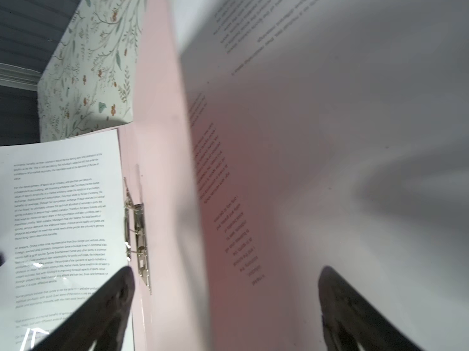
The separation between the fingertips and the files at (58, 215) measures 339 mm.
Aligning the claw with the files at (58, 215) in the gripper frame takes 248 mm left and 131 mm down.
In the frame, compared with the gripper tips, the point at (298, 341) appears lower.
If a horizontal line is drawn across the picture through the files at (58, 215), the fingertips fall below it.
